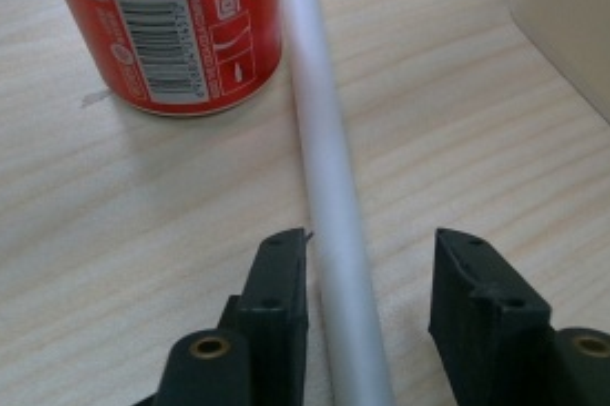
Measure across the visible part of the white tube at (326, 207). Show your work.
Real size ~ 1.3 cm
Edges: (308, 210), (357, 203)
Apparent size = sqrt((357 - 308)**2 + (210 - 203)**2) = 49 px
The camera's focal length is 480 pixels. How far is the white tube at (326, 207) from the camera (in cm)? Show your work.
Depth = focal length * real size / apparent size = 480 * 1.3 / 49 = 12.7 cm
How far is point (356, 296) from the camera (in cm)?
11.2
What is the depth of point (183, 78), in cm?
12.5
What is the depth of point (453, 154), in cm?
14.1
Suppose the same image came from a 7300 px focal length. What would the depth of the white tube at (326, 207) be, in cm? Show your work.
Depth = focal length * real size / apparent size = 7300 * 1.3 / 49 = 193.7 cm
